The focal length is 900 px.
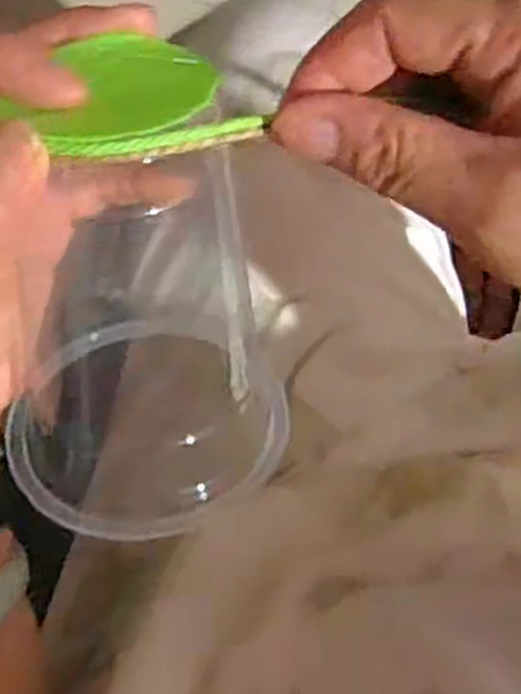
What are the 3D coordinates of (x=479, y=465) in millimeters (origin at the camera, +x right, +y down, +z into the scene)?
(97, 50, 417)

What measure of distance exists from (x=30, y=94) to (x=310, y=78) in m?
0.070

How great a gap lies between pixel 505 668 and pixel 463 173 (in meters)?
0.184

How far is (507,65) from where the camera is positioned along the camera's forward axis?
194mm

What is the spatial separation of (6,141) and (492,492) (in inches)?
11.12

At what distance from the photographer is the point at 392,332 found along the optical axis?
0.445m

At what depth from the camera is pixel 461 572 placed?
0.373 metres

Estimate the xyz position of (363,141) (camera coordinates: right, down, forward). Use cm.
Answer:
(2.4, -4.9, 20.8)

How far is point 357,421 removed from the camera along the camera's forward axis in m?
0.421

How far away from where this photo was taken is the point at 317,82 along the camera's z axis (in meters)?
0.216

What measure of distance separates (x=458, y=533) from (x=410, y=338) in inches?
3.78

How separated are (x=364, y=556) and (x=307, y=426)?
6.1 centimetres

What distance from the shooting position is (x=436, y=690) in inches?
12.46

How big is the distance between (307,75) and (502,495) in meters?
0.250

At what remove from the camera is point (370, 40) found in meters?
0.206

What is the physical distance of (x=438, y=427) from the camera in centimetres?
42.6

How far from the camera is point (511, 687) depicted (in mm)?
307

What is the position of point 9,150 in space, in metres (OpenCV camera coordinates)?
(-0.058, -0.046, 0.203)
